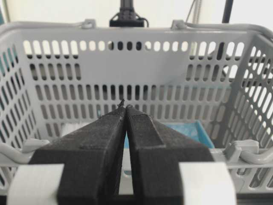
Give the depth of the dustpan @ x=190, y=130 relative to the camera. Answer in centimeters. -> 48.1 cm.
Who's farther from the camera here, pixel x=30, y=38 or pixel x=89, y=102? -> Pixel x=89, y=102.
Report the depth value at pixel x=106, y=31. Answer in centimeters. -> 44.2 cm.
